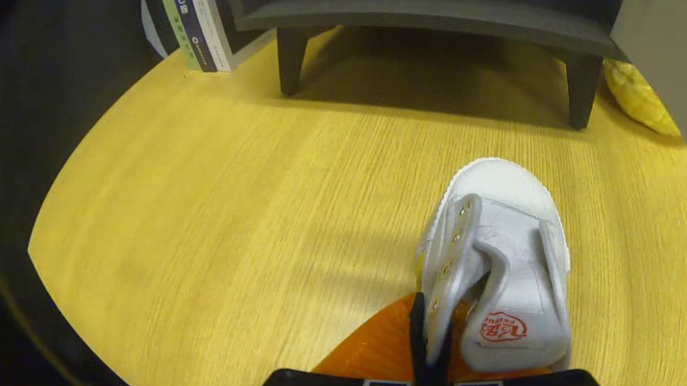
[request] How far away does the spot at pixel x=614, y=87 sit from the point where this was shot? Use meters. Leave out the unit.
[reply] 0.250
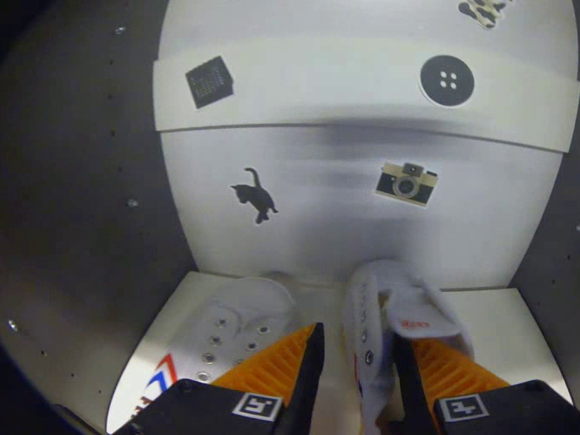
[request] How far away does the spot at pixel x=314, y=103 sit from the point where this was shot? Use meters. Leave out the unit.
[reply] 0.179
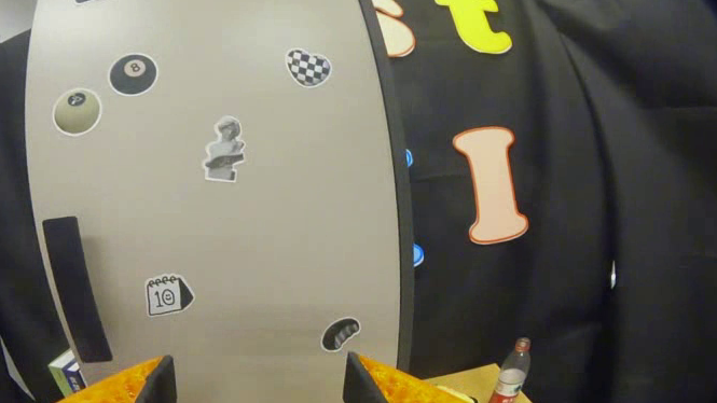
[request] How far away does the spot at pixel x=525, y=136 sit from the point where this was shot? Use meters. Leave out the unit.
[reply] 0.852
